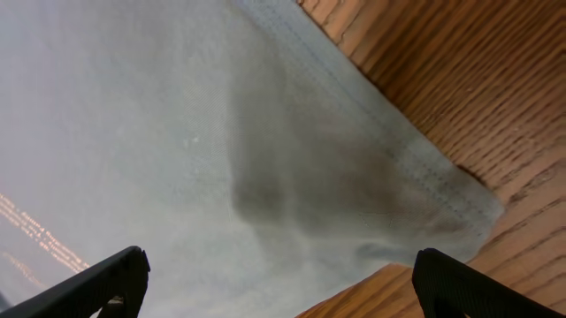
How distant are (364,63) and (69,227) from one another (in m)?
0.236

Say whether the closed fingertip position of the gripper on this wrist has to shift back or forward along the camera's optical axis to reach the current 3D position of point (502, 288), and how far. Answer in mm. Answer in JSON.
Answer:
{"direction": "back", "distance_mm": 29}

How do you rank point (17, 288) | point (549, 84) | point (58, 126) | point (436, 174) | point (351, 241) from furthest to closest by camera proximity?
point (17, 288)
point (58, 126)
point (351, 241)
point (436, 174)
point (549, 84)

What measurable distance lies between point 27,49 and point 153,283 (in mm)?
170

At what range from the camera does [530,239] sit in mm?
124

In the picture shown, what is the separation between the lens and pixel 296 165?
14.1cm

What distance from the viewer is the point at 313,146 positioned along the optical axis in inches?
5.30

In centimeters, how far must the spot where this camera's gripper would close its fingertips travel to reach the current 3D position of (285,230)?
6.5

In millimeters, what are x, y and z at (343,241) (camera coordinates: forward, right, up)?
(151, 33, -44)

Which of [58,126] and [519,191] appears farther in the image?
[58,126]

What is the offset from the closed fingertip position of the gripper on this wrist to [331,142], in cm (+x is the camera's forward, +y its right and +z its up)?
(3.7, 2.3, 4.2)

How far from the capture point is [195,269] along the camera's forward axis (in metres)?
0.193

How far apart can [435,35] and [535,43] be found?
0.032 meters

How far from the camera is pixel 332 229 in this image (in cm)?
15.0

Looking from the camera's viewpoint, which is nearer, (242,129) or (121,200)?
(242,129)

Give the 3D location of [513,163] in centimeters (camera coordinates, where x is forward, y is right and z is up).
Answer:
(11.4, 9.4, -0.2)

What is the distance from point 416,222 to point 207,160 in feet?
0.359

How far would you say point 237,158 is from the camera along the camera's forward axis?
0.149 metres

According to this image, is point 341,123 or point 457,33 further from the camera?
point 341,123

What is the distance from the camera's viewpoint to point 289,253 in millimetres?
165

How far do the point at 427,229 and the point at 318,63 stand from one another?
9.2 cm

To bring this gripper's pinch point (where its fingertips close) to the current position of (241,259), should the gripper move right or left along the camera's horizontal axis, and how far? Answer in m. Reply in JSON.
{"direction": "left", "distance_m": 0.024}

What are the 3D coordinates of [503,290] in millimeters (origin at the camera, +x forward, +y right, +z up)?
(64, 50, -30)

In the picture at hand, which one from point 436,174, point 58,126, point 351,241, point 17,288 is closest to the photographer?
point 436,174

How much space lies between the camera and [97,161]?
178 millimetres

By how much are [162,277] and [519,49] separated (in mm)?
237

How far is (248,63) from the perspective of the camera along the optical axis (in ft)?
0.418
